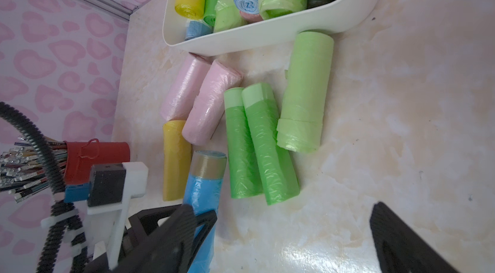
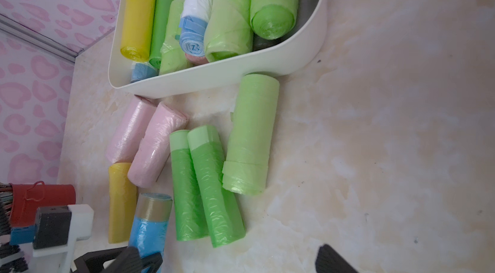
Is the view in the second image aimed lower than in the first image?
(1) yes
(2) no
(2) no
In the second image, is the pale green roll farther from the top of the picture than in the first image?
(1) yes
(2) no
(1) yes
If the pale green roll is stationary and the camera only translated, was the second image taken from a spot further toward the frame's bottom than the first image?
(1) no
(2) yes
(1) no
